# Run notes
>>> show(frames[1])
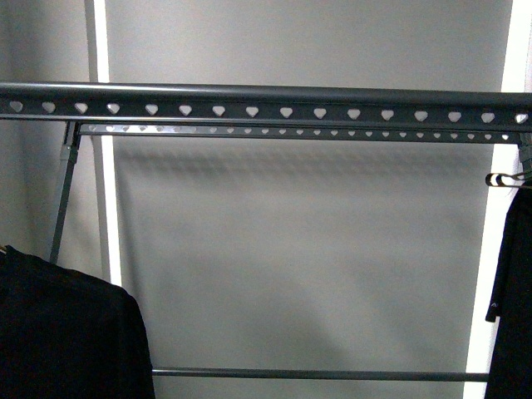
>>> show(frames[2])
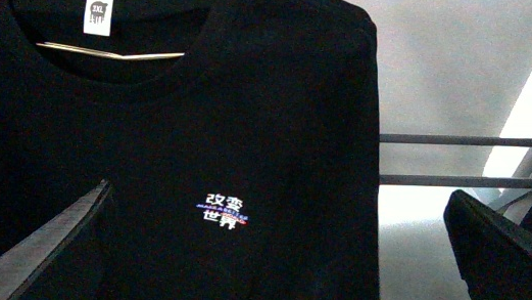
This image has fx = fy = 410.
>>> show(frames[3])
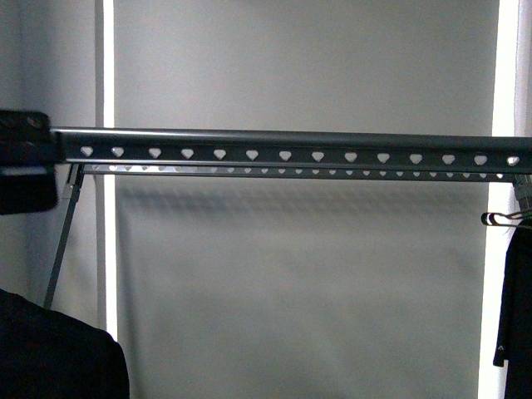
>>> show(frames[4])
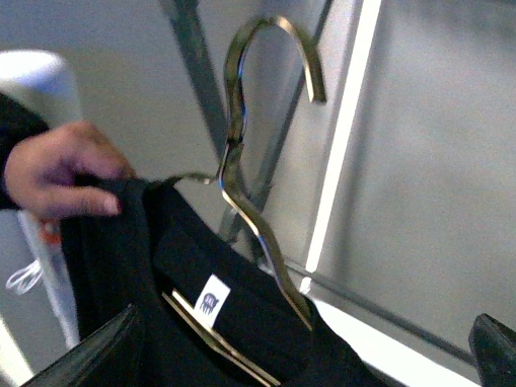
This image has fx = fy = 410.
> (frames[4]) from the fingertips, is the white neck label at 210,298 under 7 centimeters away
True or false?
False
